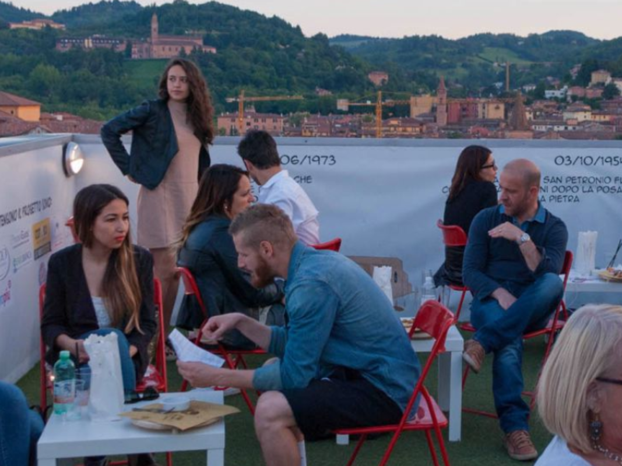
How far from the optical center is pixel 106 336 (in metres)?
3.57

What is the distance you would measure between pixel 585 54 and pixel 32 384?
14972mm

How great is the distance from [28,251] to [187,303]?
180 centimetres

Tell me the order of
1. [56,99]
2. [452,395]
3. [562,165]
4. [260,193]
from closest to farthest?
[452,395] → [260,193] → [562,165] → [56,99]

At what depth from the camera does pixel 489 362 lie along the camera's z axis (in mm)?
6623

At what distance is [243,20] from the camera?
59.2 feet

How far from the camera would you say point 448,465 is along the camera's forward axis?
4114 millimetres

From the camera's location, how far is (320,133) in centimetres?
938

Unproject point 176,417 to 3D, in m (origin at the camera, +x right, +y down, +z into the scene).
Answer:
(-0.44, 0.61, 3.22)

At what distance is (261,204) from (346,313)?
533 millimetres

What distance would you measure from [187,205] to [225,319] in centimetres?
294

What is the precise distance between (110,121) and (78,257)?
243 cm

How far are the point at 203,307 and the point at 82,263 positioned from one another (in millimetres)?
805

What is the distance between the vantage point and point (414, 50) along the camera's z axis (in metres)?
23.4

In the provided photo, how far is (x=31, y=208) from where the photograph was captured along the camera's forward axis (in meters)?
6.46

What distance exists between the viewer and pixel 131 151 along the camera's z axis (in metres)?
6.67

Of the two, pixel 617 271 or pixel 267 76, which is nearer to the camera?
pixel 617 271

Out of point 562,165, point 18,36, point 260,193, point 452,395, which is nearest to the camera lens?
point 452,395

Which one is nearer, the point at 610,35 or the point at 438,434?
the point at 438,434

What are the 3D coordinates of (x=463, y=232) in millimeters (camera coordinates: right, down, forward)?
(1010, -6, 6432)

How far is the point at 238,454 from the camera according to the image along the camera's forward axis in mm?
4861

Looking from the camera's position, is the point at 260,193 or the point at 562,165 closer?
the point at 260,193

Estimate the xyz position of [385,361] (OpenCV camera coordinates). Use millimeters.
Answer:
(278, 482, 3649)
